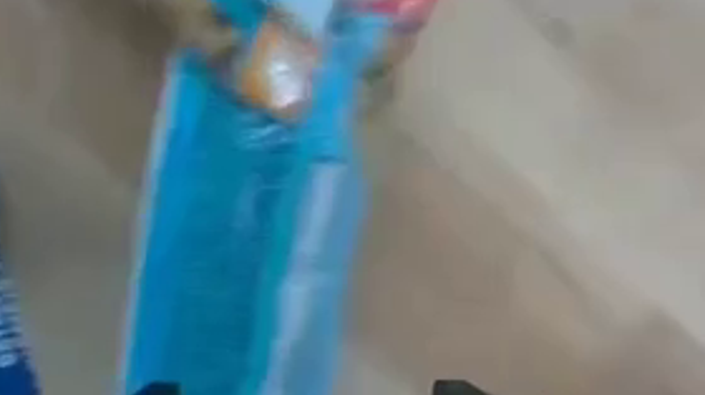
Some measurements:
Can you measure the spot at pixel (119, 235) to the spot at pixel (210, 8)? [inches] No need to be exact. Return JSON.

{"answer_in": 2}

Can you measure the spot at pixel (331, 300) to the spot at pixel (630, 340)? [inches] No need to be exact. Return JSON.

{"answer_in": 3}

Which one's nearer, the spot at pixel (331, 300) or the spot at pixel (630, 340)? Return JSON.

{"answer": "spot at pixel (331, 300)"}

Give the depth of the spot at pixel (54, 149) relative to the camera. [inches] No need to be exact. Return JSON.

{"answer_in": 5}

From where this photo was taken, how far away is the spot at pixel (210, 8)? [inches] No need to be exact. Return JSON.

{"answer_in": 5}

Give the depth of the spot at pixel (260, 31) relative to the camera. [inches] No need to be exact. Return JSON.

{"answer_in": 5}

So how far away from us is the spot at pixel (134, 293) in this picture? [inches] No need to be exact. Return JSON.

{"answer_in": 5}

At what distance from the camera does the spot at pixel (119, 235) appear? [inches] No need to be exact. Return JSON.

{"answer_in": 5}

